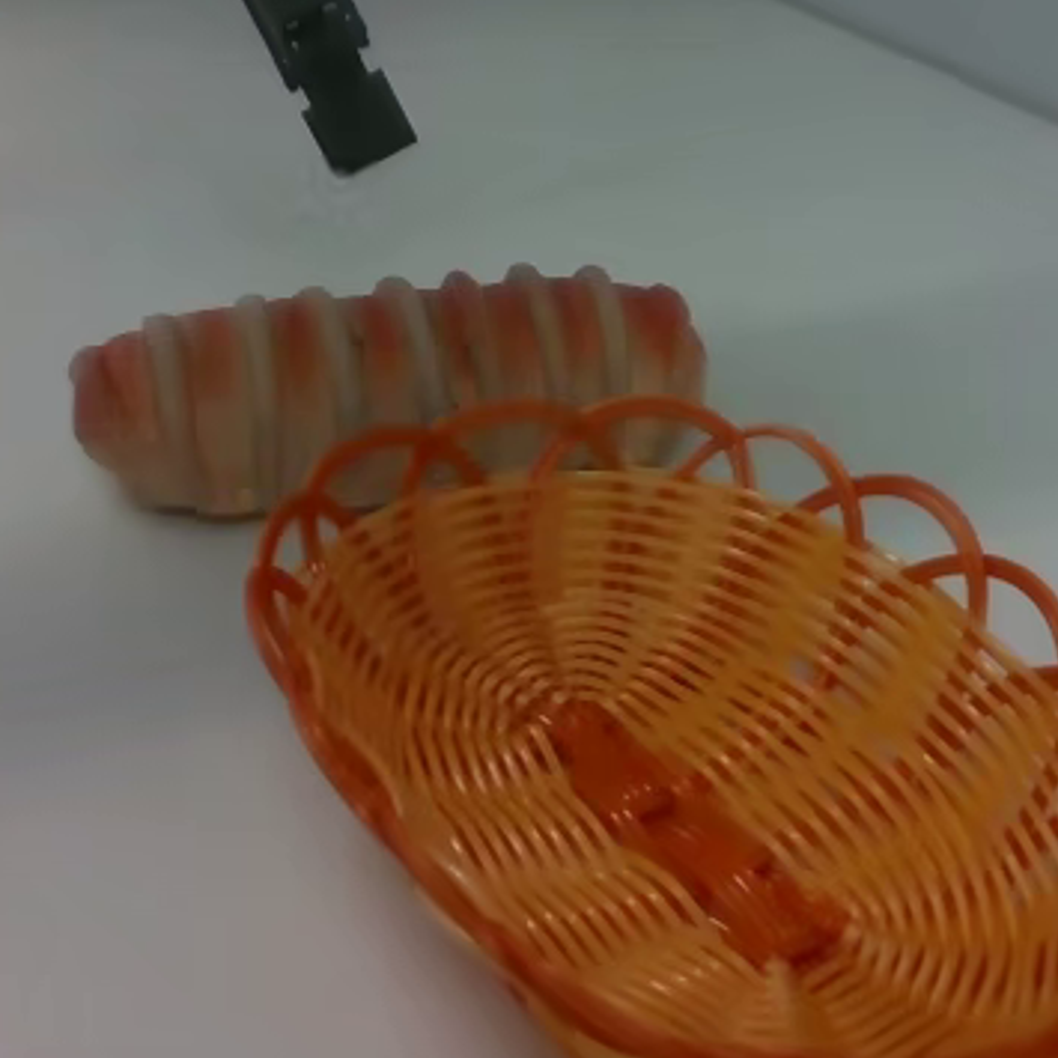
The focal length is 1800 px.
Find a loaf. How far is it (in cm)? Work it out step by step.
Position in the image: (374, 377)
Endpoints: (78, 441), (693, 322)
Span in pixels = √((693 − 78)² + (441 − 322)²) = 626 px
Actual span ≈ 14.1 cm
Distance = focal length × actual span ÷ span in pixels = 1800 × 14.1 ÷ 626 = 40.5 cm
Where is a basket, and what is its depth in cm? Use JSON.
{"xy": [719, 785], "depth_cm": 30.9}
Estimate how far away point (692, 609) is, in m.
0.335
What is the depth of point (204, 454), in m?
0.384
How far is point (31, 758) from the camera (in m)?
0.322
